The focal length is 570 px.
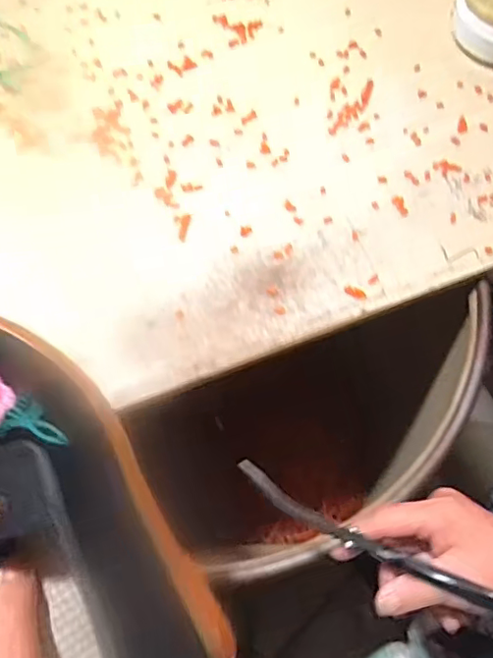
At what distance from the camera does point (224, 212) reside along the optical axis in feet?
1.650

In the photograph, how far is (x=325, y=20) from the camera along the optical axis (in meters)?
0.588

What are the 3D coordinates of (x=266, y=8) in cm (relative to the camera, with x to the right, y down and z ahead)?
(2.1, -33.4, 59.5)

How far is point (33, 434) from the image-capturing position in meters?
0.270

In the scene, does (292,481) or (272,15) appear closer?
(272,15)

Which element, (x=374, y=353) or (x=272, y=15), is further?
(x=374, y=353)

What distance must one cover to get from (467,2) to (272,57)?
7.77 inches

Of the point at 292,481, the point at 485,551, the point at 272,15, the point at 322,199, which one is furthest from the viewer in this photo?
the point at 292,481

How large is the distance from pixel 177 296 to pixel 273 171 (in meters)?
0.149

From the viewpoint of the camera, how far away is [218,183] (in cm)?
51.4

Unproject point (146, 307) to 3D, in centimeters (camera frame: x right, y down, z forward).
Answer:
(-8.2, -1.7, 47.3)

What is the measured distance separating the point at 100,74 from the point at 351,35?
0.833 ft

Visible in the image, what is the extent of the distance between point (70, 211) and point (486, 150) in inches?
15.22

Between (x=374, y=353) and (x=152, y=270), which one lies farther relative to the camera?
(x=374, y=353)

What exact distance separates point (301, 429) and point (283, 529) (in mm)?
159

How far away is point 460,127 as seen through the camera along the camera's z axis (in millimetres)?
535

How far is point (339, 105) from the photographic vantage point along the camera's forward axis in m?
0.547

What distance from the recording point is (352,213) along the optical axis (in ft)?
1.644

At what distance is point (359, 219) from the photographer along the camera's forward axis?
0.499 m

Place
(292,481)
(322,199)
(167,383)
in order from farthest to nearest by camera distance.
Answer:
(292,481)
(322,199)
(167,383)

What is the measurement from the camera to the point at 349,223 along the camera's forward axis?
0.497 metres

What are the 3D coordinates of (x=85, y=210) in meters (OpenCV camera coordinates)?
(-0.140, -0.103, 0.505)

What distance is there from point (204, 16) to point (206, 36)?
2.8 centimetres
